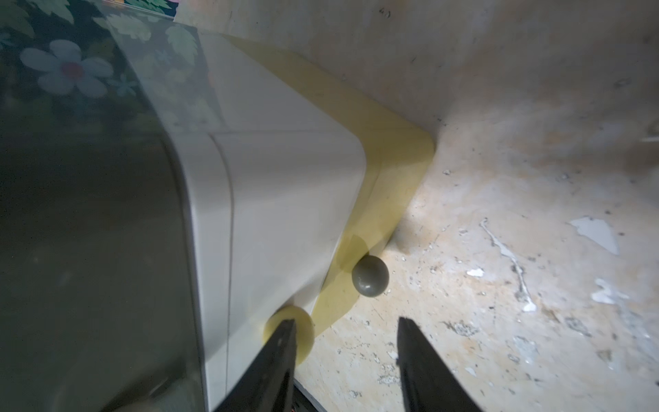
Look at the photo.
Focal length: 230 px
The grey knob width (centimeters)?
Around 2.7 centimetres.

